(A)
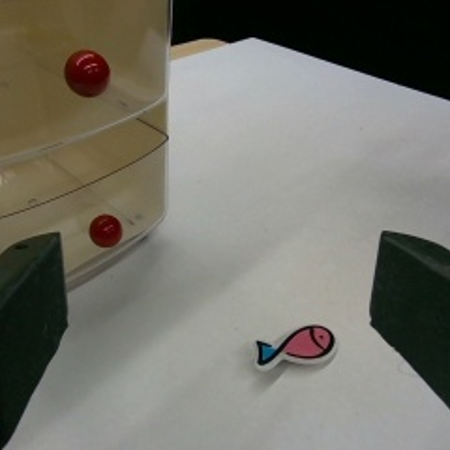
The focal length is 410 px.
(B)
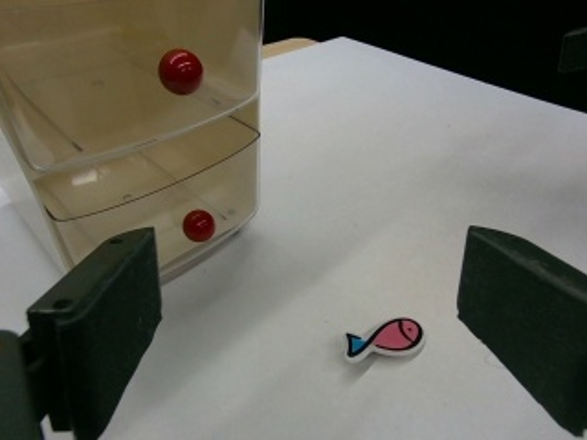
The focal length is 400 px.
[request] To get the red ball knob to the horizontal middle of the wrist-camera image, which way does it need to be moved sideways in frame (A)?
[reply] right
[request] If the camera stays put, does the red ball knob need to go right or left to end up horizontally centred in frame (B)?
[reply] right
